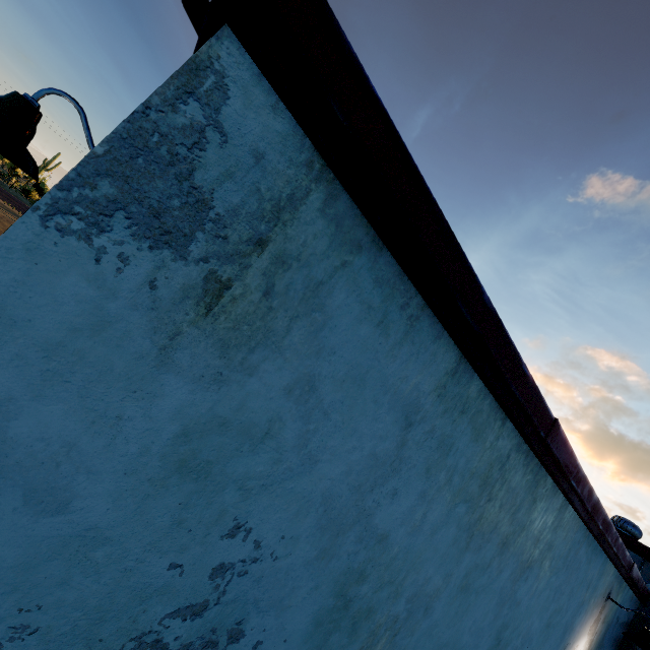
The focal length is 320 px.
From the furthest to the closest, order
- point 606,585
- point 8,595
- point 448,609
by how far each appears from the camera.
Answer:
point 606,585 > point 448,609 > point 8,595

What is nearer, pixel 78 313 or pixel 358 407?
pixel 78 313

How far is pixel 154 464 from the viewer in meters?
1.09

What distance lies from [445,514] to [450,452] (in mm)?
465

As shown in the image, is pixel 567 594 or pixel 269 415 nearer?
pixel 269 415

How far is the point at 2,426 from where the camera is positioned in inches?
34.0

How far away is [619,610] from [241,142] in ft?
29.9

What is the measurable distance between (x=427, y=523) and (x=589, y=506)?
249 centimetres

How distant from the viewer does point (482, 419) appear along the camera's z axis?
2064 mm

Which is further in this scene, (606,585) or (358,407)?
(606,585)

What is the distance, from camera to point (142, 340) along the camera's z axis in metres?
0.99

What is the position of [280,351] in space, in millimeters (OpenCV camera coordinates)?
(-167, 102, 1231)

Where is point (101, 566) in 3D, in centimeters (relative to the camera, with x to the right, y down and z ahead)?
(-74, 79, 107)

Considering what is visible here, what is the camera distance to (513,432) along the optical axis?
7.56 ft

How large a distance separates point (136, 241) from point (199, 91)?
0.46m

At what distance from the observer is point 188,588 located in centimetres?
125

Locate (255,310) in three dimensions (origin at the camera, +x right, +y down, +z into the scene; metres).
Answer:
(-0.25, -0.05, 1.15)

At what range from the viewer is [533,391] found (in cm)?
214

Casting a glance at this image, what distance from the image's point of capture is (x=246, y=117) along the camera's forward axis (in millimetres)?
995

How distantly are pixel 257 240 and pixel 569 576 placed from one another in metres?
5.16

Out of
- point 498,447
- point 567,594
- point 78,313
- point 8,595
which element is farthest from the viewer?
point 567,594

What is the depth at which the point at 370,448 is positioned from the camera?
1.60 meters

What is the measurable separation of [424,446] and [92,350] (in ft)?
5.32
